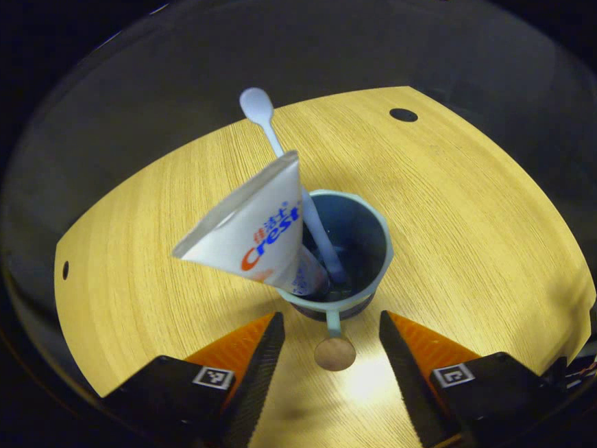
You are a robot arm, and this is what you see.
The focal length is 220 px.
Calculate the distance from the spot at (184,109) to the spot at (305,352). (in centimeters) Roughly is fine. 38 cm
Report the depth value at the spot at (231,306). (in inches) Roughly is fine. 8 in
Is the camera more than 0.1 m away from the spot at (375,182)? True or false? True
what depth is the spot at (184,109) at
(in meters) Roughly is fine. 0.25 m
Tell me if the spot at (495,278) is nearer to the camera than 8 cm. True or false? False
